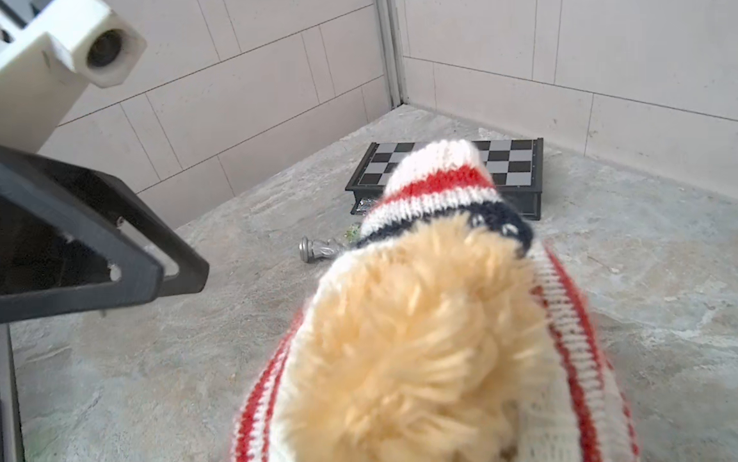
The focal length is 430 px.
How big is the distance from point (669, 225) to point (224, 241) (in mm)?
553

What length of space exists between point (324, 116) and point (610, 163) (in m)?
0.500

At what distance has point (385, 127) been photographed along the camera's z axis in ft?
2.586

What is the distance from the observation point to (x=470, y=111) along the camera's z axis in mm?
777

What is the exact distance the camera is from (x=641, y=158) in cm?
57.1

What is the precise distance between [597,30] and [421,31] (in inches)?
12.72

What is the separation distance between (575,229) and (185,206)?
598 millimetres

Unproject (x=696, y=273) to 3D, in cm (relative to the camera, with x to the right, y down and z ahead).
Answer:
(32.0, 4.0, 41.2)

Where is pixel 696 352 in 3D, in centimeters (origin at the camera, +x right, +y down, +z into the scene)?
(27.5, 9.6, 35.1)

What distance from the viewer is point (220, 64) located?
69.6 centimetres

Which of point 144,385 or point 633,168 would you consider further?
point 633,168

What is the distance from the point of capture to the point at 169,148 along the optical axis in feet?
2.269

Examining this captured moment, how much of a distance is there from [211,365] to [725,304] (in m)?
0.494

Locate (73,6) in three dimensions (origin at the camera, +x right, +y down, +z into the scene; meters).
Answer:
(-0.121, -0.086, 0.183)

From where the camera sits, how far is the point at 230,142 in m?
0.746

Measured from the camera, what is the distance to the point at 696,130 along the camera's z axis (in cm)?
50.7

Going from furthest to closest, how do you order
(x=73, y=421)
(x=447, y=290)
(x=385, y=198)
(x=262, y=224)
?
(x=262, y=224) > (x=73, y=421) > (x=385, y=198) > (x=447, y=290)

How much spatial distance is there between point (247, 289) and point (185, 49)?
0.371 meters

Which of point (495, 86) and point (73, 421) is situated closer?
point (73, 421)

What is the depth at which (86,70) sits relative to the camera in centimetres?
19.6

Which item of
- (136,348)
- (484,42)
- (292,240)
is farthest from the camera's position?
(484,42)

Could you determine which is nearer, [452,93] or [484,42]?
[484,42]

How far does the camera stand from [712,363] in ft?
1.122
